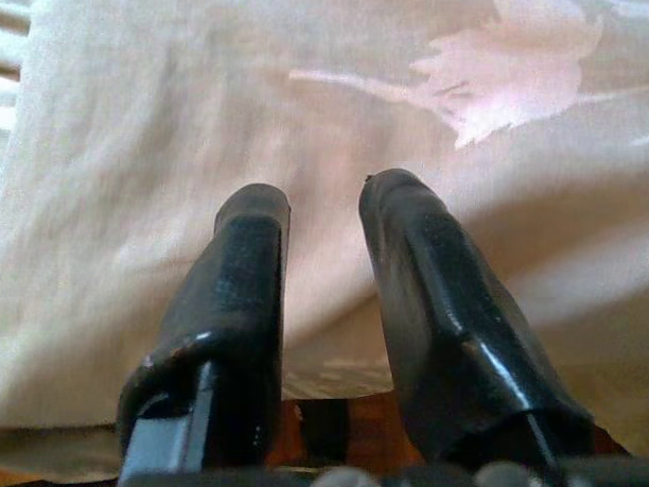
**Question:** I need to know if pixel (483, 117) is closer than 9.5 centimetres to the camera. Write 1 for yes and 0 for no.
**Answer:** 0

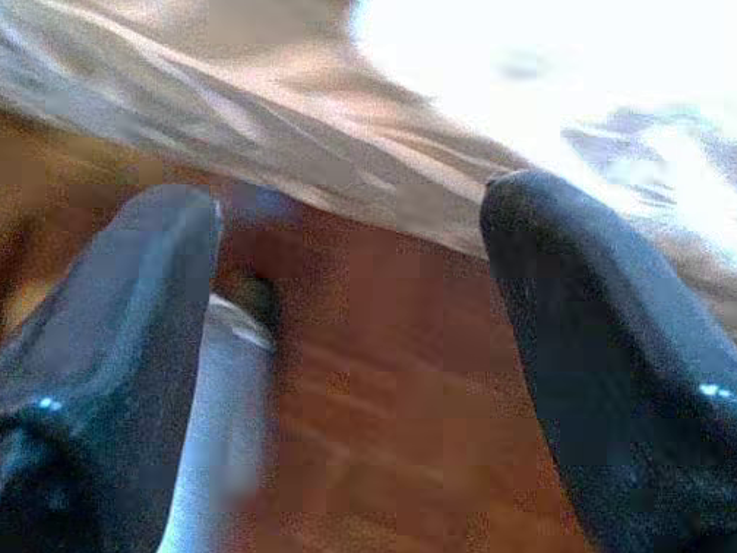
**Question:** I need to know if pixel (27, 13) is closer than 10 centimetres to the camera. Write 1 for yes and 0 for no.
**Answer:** 0

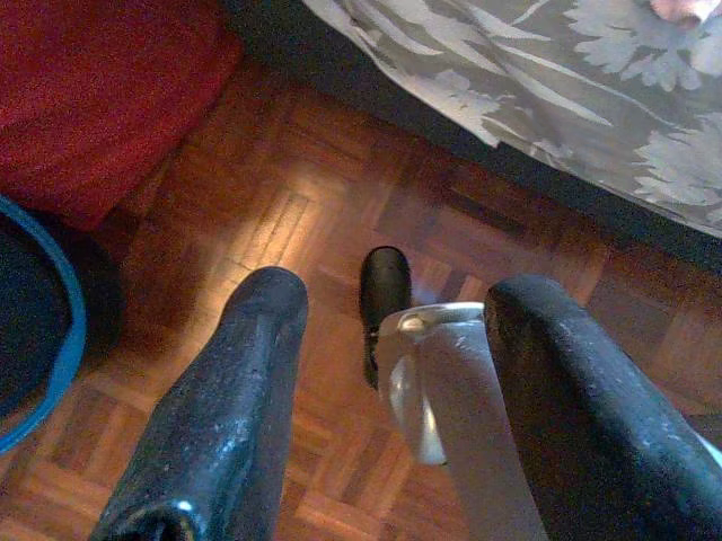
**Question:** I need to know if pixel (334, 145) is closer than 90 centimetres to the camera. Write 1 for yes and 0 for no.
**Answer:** 1

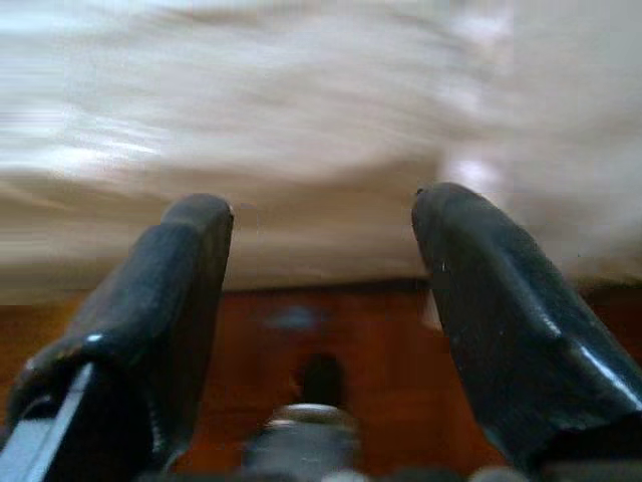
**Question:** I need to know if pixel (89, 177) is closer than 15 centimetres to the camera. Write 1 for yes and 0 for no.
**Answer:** 0

